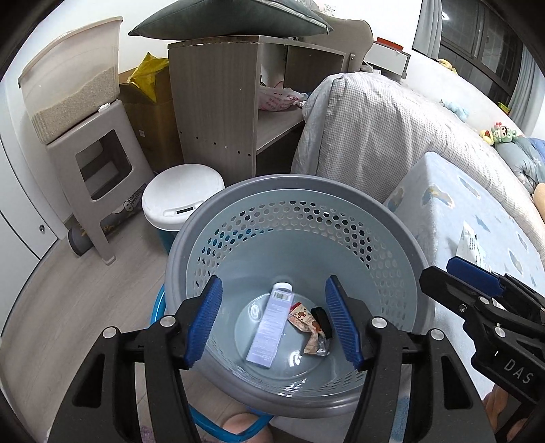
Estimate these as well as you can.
(1) Does the crumpled snack wrapper @ [308, 329] sit beyond the 80 cm mark from the camera?
Solution: no
(2) Please estimate how far the grey perforated basket @ [401, 238] lies from the white cap @ [282, 286]. Give it in centimetres.
Solution: 25.4
(3) How much distance separates the camera from the white-lidded bin @ [182, 197]? Give it in centimetres.
Solution: 53.7
(4) 20 cm — is point [239, 317] closer than that to the camera?
Solution: no
(5) Estimate the distance between the camera and the white cap @ [282, 286]. Give it in centimetres.
Solution: 40.8
(6) Give me the depth of the grey perforated basket @ [401, 238]. Give it in centimetres.
Solution: 21.6
